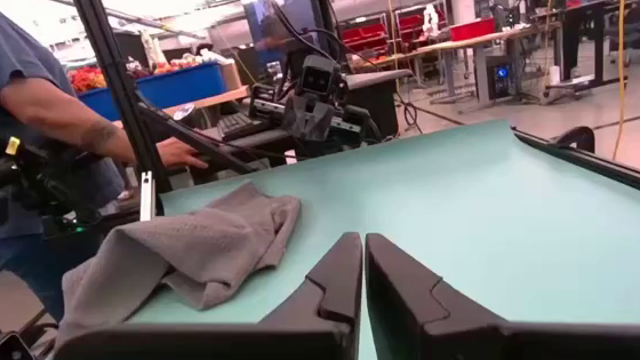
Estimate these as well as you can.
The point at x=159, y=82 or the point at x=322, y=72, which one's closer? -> the point at x=322, y=72
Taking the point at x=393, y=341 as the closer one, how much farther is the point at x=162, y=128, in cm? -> 68.9 centimeters
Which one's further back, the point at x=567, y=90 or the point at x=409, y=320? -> the point at x=567, y=90
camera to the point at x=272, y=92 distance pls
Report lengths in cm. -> 60.2 centimeters
